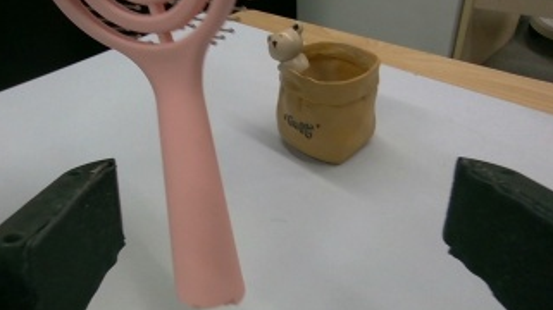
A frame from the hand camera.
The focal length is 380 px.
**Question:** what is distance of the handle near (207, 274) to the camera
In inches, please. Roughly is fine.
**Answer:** 6

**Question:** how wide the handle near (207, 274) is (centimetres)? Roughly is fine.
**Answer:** 2

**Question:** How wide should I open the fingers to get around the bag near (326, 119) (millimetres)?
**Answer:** 72

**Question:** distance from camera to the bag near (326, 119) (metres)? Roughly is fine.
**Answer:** 0.28

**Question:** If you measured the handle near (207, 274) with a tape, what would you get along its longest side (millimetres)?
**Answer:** 95

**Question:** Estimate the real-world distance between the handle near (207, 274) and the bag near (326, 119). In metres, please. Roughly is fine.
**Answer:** 0.17

